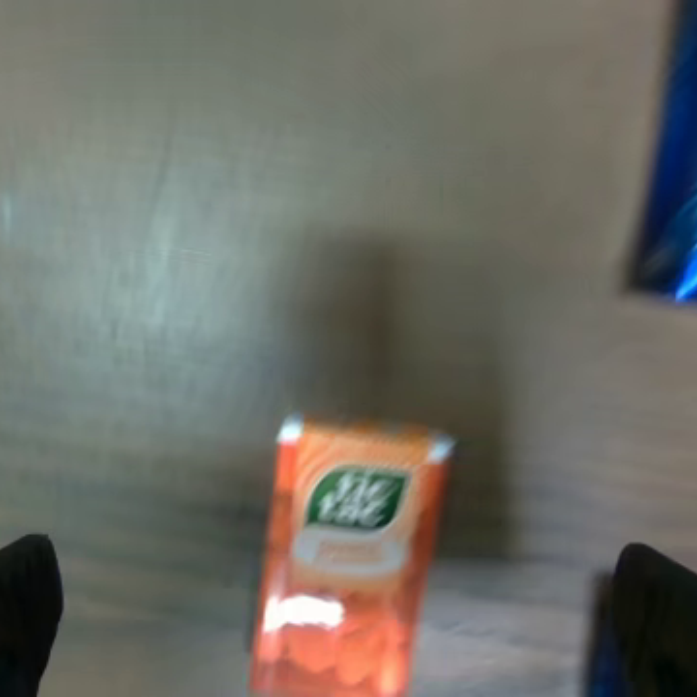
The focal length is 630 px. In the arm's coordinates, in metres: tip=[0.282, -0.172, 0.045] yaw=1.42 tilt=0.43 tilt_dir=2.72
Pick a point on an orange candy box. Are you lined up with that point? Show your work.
Orange candy box: pixel (353, 552)
Going straight down, the gripper lands at: (311, 504)
Offset right in the image: about 0.010 m
Offset up in the image: about -0.011 m
Image right, in the arm's axes = (cos(yaw), sin(yaw)) = (cos(1.42), sin(1.42)) = (0.150, 0.989)
Image up, in the arm's axes = (-sin(yaw), cos(yaw)) = (-0.989, 0.150)
Move = offset right * image right + offset up * image up = 0.010 * (0.150, 0.989) + (-0.011) * (-0.989, 0.150) = (0.012, 0.008) m
Target = tip + move = (0.282, -0.172) + (0.012, 0.008) = (0.294, -0.164) m
Length of the move = sqrt(0.012^2 + 0.008^2) = 0.014 m
Lined up (within 0.02 m)? 0.014 < 0.02, so yes
